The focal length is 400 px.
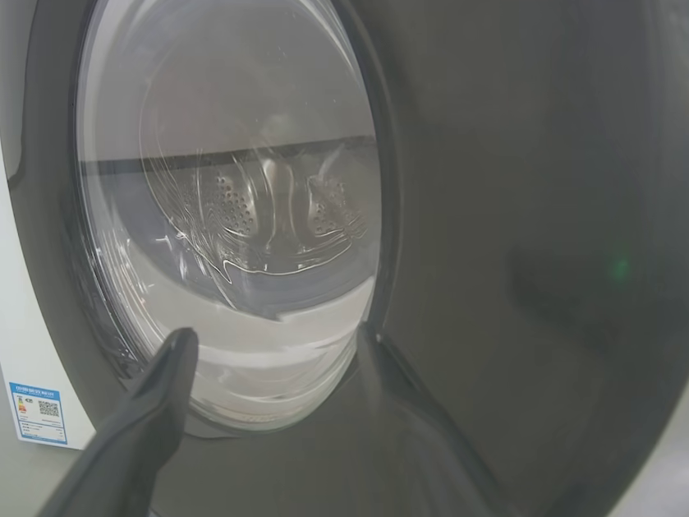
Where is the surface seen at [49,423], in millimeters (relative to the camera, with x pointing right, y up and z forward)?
(-411, -230, 490)

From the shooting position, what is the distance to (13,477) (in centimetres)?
46.7

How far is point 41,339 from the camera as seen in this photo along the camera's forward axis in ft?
1.422

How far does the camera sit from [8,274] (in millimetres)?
398

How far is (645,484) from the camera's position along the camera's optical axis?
0.824 meters

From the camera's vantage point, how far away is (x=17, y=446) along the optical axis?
1.667ft

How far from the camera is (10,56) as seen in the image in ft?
0.953

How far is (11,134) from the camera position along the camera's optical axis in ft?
1.041

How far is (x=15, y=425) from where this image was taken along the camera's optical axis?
1.603ft

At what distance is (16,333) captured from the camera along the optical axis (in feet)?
1.400
